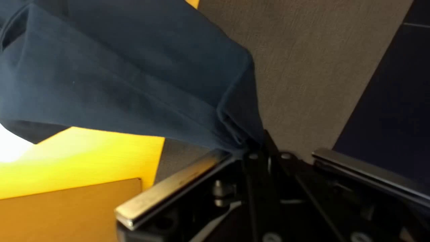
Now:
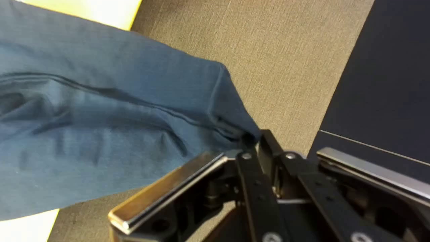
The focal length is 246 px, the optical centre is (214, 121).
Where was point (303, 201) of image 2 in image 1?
on the gripper
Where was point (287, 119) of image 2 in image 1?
[363, 14]
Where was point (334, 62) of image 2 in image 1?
out of view
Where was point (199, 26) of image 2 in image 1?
out of view
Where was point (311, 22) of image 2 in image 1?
out of view
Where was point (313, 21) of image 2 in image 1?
out of view
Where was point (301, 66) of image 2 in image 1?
out of view
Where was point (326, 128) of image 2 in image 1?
[411, 20]
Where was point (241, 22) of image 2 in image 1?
out of view
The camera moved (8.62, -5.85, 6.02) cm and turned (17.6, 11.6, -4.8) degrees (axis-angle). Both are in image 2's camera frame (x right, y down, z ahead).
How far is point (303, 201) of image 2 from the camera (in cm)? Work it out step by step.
Match in image 1: it moves with the camera, so can't triangulate
Depth ≈ 9.5 cm
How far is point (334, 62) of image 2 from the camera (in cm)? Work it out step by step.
Match in image 1: out of view, so can't triangulate
Depth ≈ 159.1 cm
